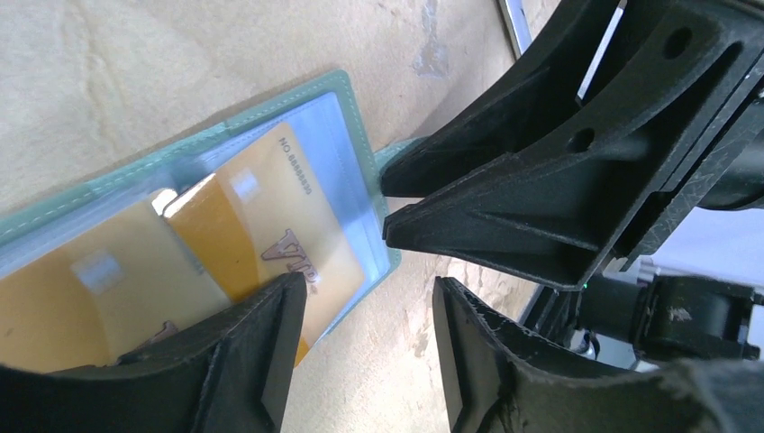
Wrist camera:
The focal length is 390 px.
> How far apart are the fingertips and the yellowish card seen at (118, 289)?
about 0.080 m
